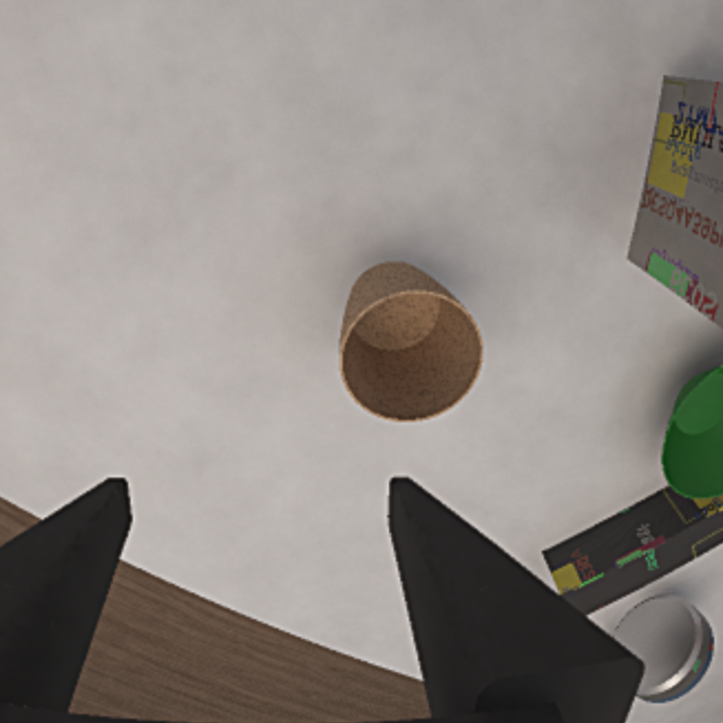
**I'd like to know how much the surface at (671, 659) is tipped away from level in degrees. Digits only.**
89

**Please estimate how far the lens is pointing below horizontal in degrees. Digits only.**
63

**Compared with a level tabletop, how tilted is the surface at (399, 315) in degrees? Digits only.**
0

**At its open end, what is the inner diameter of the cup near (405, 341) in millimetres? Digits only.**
61

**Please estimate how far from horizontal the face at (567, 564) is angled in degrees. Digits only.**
90

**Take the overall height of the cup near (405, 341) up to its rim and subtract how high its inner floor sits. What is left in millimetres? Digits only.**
60

